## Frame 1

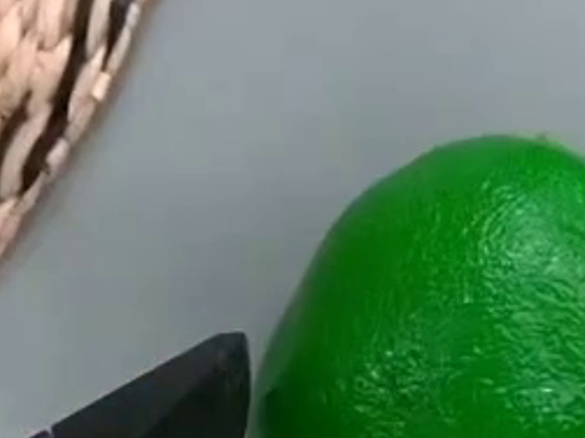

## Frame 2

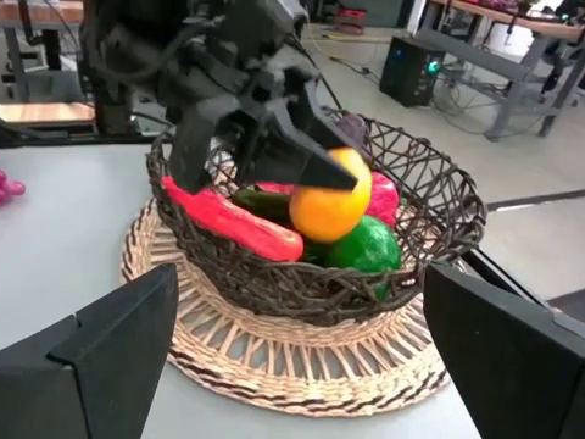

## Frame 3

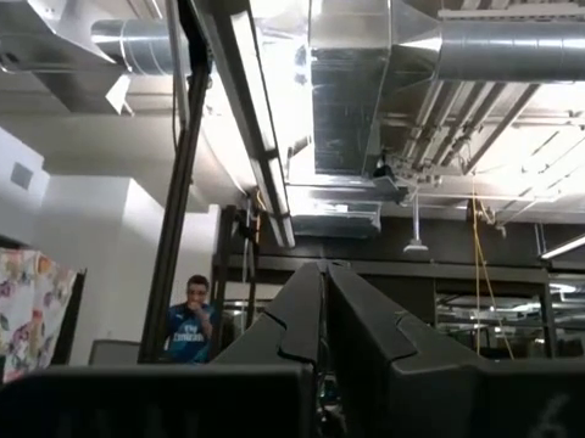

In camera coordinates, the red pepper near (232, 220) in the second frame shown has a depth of 33.1 cm.
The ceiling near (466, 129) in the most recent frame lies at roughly 318.3 cm from the camera.
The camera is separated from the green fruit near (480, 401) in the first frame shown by 9.7 cm.
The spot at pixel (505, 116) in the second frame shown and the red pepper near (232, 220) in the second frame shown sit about 326.5 cm from each other.
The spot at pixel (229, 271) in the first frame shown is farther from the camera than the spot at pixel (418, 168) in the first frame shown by 3.9 cm.
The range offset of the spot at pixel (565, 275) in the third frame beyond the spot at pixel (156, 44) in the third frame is 249.5 cm.
